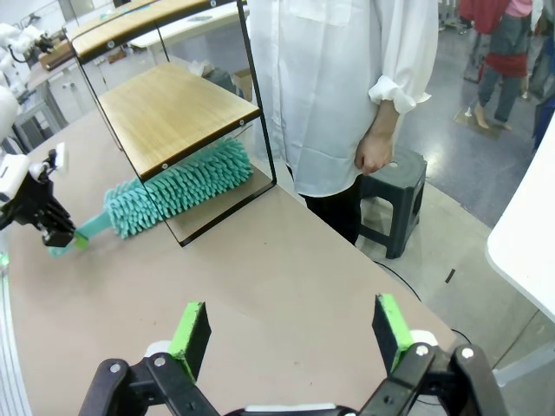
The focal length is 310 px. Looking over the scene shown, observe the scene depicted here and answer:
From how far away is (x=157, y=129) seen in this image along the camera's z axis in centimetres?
45.8

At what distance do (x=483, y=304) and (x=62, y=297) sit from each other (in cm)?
144.7

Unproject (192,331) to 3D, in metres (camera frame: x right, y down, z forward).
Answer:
(-0.032, 0.044, 0.110)

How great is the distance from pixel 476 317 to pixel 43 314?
1.431m

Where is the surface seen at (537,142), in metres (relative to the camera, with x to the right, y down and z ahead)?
(1.678, -0.473, 1.486)

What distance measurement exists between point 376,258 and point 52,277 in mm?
1229

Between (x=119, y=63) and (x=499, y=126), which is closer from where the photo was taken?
(x=499, y=126)

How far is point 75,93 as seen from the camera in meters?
1.797

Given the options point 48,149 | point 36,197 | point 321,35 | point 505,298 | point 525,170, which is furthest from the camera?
point 525,170

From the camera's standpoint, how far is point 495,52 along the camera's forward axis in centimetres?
148.5

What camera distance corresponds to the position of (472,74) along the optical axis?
224.4 cm

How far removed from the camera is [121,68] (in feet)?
12.541

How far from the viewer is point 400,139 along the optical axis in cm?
186.0

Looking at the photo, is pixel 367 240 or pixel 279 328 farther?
pixel 367 240

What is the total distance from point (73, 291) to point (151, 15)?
1.541 ft

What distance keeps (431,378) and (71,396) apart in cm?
50.4

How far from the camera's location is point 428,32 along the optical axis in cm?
43.8

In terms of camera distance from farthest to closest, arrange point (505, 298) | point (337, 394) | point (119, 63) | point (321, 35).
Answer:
point (119, 63) → point (505, 298) → point (321, 35) → point (337, 394)

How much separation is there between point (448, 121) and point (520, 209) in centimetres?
177.3

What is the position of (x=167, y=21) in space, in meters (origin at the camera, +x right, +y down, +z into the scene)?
(-0.124, -0.220, 0.290)

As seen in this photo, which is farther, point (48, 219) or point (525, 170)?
point (525, 170)

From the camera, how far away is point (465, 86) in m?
2.220

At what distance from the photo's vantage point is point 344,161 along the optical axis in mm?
695
